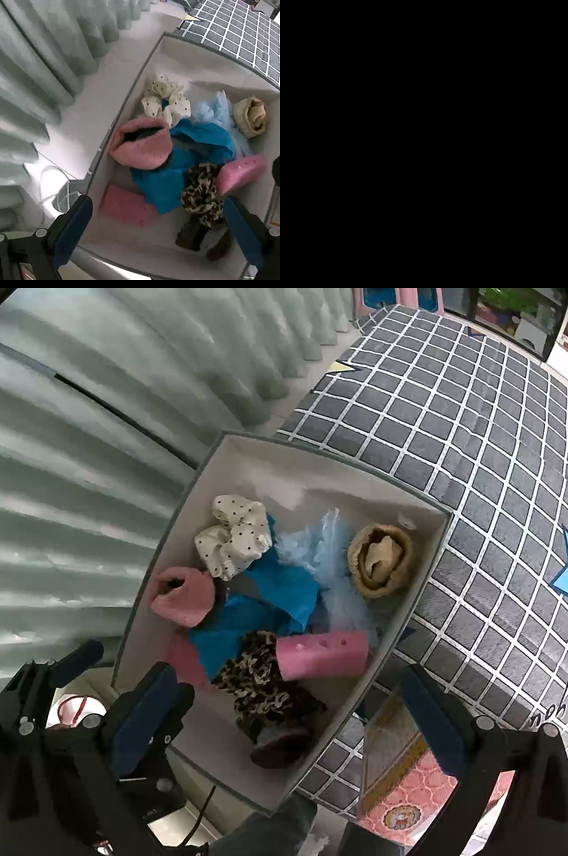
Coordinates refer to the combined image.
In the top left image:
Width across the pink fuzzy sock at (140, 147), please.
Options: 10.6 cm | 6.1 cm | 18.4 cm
6.1 cm
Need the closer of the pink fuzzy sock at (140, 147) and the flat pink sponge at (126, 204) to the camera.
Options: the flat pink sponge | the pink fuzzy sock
the pink fuzzy sock
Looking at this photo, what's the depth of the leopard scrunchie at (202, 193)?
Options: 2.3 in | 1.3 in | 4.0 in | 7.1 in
7.1 in
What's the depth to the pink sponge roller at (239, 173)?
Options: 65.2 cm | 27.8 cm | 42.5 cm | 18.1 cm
18.1 cm
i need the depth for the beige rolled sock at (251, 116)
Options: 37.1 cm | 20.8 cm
20.8 cm
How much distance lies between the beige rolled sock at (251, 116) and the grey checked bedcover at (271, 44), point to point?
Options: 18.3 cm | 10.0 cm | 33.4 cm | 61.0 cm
33.4 cm
